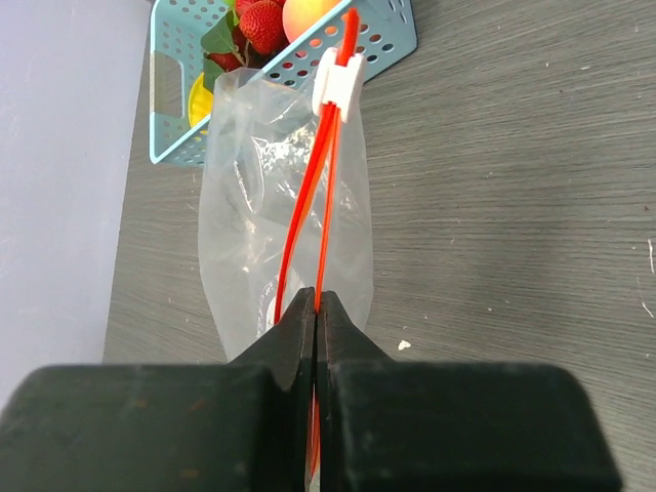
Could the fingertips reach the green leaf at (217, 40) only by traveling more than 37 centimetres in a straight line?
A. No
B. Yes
A.
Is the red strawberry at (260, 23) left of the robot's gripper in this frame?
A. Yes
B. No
A.
